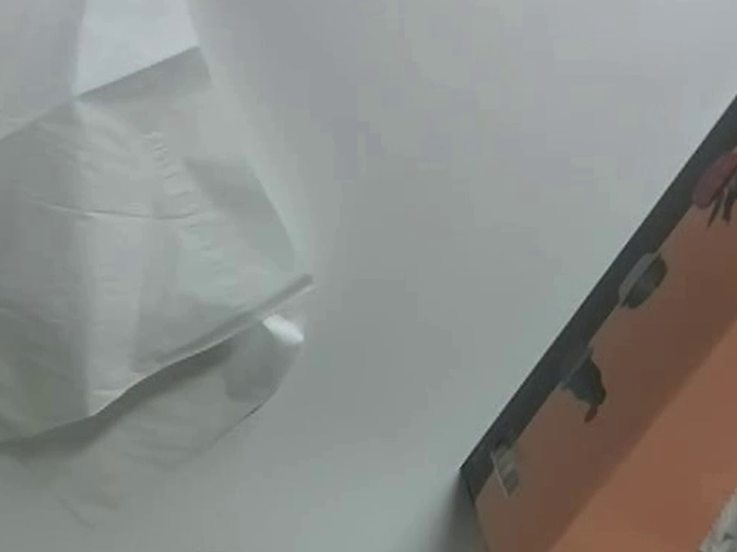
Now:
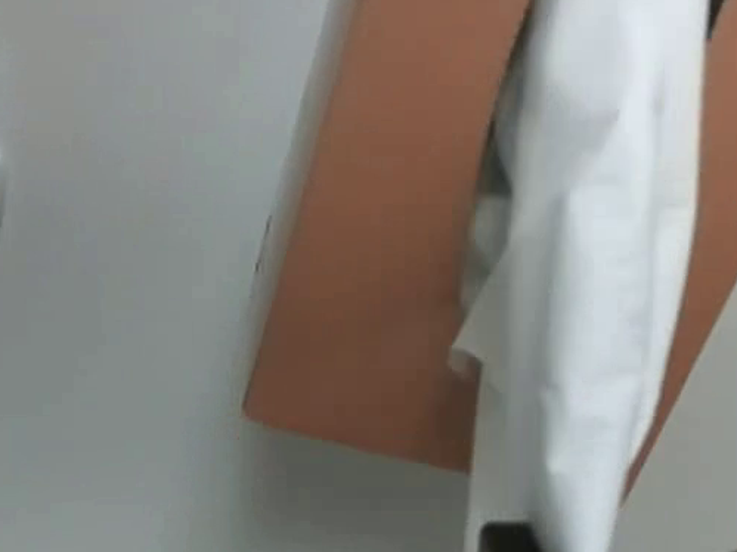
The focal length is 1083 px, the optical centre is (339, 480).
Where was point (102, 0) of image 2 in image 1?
[424, 251]
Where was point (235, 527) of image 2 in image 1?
out of view
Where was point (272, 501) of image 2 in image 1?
out of view
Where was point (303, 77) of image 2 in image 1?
[548, 342]
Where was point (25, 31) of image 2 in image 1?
[358, 256]
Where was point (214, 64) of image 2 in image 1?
[488, 316]
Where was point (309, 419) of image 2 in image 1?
out of view
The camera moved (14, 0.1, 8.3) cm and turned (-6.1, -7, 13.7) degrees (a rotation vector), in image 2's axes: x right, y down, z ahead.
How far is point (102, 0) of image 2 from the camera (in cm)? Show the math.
Same point in image 1: (424, 251)
Lens distortion: small
Without the rotation = (424, 251) rotated by (6.1, 7, -13.7) degrees = (489, 93)
Parallax in x = 489 - 102 = 387 px
Pixels from centre = 489 - 339 = 150 px
Depth = (focal length × move right - pixels from centre × move ahead) / parallax = (1083 × 14 - 150 × 8.3) / 387 = (15162 - 1245) / 387 = 13917 / 387 = 36.0 cm
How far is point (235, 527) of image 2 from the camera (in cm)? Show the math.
Same point in image 1: out of view, so can't triangulate
Estimated depth ≈ 47.2 cm
